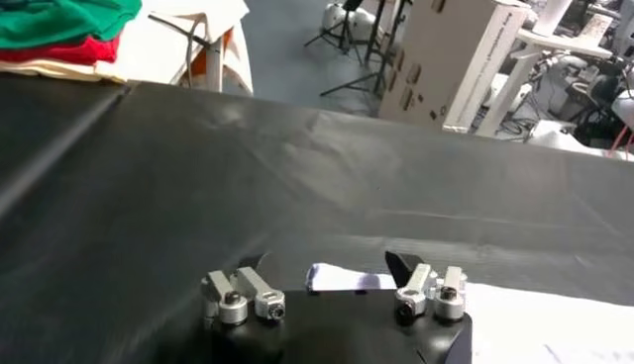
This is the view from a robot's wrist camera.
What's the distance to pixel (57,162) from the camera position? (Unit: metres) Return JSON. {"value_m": 0.257}
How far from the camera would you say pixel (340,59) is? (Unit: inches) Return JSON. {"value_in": 113.5}
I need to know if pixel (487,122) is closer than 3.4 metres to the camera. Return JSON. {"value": true}
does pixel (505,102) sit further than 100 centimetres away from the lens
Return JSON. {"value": true}
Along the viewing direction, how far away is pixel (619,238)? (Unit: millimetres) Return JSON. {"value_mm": 322}
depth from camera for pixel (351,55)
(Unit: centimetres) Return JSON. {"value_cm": 300.1}
